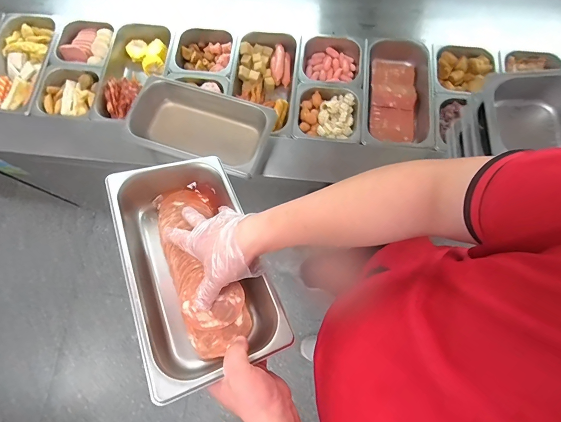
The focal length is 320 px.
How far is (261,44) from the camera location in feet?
3.037

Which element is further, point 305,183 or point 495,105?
point 305,183

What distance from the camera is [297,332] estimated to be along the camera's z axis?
1.376 m

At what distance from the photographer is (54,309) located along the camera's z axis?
1.468 m

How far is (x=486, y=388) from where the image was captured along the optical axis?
0.200 meters

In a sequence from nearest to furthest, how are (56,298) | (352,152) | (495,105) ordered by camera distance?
1. (495,105)
2. (352,152)
3. (56,298)

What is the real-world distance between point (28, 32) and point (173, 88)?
1.900 ft

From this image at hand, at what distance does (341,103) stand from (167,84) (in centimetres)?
44.6

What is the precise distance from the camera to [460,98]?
0.808 m

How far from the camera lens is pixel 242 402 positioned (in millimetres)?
348

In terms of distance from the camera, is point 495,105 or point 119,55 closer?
point 495,105

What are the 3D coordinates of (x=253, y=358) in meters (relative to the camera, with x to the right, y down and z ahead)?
(-0.032, 0.175, 0.375)

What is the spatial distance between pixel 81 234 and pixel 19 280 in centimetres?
36.2

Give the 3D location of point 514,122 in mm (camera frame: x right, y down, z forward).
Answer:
(420, -158, 568)

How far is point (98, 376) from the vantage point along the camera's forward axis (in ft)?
4.493

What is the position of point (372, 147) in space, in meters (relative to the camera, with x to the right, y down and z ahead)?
(0.227, -0.156, 0.781)

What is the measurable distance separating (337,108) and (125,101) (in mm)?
585

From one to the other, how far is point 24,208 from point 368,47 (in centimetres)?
178.2

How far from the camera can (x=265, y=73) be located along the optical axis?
0.894 m

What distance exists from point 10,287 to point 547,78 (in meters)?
2.092

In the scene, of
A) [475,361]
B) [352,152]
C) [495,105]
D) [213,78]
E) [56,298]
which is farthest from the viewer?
[56,298]

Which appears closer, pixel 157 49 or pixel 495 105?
pixel 495 105

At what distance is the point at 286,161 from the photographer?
2.614ft
